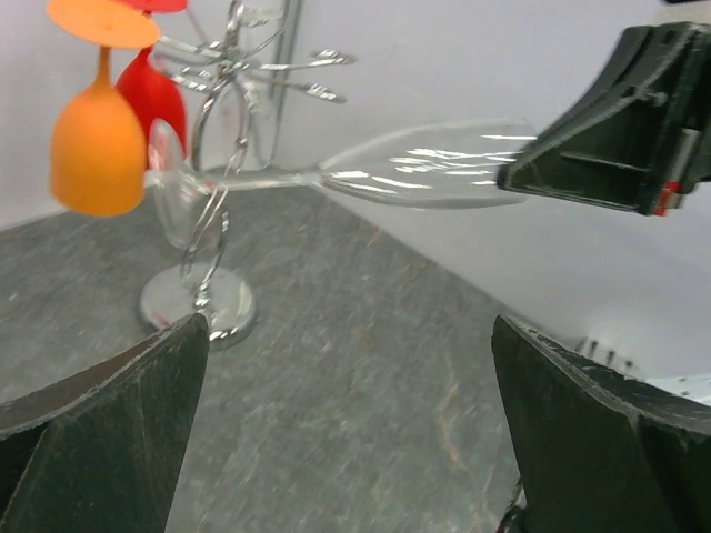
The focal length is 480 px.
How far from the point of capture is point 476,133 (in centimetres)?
27.3

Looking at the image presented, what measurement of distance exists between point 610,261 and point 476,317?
0.221m

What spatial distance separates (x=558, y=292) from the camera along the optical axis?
2.614ft

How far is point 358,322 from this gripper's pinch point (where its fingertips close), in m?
0.534

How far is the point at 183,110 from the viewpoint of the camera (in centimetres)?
51.4

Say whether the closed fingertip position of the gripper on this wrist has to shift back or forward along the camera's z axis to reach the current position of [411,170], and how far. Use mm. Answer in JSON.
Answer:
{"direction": "forward", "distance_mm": 114}

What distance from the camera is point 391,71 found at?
81.5 cm

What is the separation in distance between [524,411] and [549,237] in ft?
2.325

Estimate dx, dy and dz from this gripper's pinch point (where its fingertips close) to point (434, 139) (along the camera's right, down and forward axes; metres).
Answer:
(0.045, -0.090, 0.119)

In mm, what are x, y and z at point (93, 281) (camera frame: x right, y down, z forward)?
(-331, 19, 608)

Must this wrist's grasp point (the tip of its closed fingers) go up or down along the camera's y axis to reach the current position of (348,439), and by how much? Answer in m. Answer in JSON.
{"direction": "down", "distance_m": 0.171}

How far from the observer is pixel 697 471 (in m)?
0.060

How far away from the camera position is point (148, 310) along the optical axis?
57.1cm

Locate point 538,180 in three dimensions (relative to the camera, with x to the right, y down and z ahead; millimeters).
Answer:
(103, -48, 268)

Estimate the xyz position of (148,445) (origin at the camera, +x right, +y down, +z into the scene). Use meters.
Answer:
(-0.045, 0.039, 0.104)

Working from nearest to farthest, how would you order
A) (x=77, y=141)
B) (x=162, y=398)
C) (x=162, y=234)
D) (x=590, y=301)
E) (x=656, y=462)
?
(x=656, y=462) → (x=162, y=398) → (x=77, y=141) → (x=162, y=234) → (x=590, y=301)

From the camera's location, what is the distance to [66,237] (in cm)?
65.7

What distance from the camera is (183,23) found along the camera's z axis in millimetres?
728

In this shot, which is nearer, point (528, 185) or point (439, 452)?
point (528, 185)

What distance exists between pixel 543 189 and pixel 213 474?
391mm

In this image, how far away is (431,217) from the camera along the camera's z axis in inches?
34.52

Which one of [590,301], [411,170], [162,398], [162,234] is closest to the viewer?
[162,398]

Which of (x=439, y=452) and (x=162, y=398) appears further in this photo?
(x=439, y=452)

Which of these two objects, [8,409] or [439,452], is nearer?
[8,409]

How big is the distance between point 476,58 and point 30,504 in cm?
78.6

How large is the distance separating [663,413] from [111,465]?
9.5 centimetres

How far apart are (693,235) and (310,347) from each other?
0.549 meters
